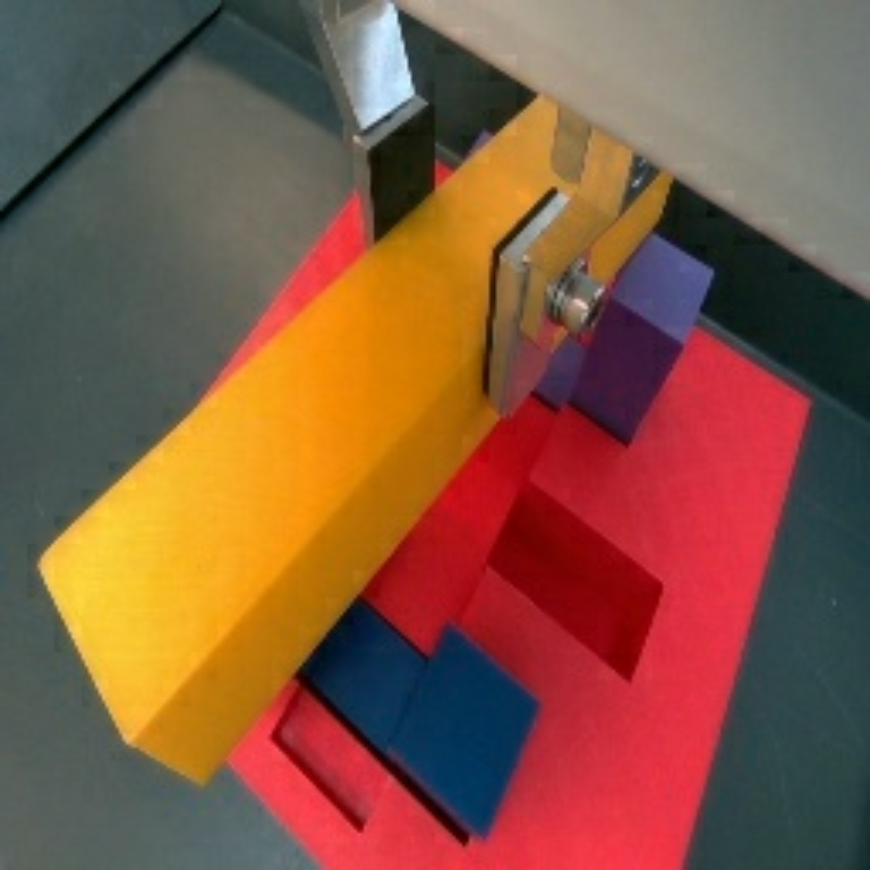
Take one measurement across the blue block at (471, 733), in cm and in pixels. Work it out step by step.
Actual size ≈ 3.0 cm
Edges: (409, 705), (517, 755)
Apparent size = √((517 - 409)² + (755 - 705)²) = 119 px
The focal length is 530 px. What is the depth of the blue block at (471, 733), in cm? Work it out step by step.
Distance = focal length · actual size / apparent size = 530 · 3.0 / 119 = 13.4 cm
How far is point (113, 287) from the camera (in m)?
0.323
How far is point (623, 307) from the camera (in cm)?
19.0
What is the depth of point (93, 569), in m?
0.100
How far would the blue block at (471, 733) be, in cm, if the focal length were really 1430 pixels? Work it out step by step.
Distance = focal length · actual size / apparent size = 1430 · 3.0 / 119 = 36.1 cm
